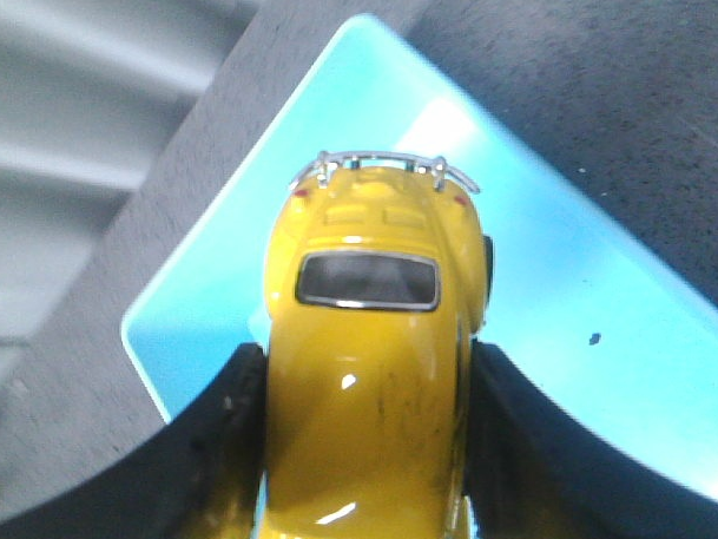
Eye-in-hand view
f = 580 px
### I want the one farther from the camera, the spot at pixel (83,160) or the spot at pixel (408,231).
spot at pixel (83,160)

### I'd like the distance from the camera to the spot at pixel (487,274). (Unit: inches) Leave out the unit.
5

### How far does the spot at pixel (269,61) lie from the point of view of this shot? (Unit: inches) Leave out the unit.
18

